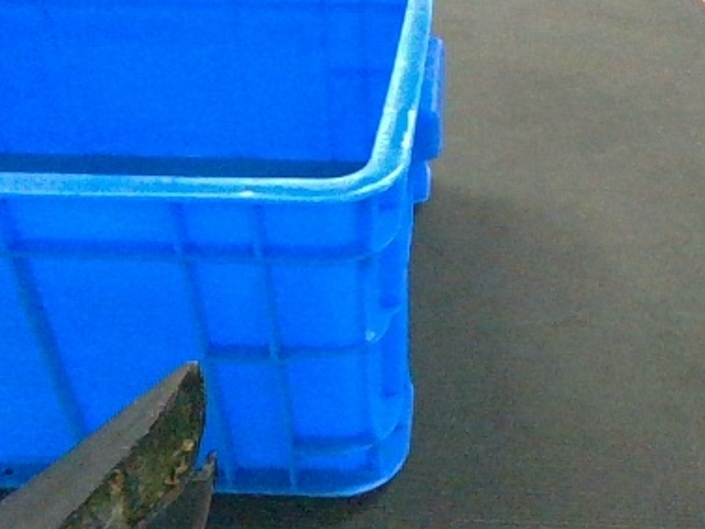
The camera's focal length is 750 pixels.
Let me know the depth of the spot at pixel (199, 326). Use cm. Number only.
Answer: 29
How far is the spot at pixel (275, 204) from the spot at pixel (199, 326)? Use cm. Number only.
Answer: 6
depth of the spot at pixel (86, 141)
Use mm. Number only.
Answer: 623
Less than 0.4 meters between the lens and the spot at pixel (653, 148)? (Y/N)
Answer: N
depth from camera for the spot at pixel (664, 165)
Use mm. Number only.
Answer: 616
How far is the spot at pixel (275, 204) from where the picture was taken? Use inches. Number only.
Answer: 10
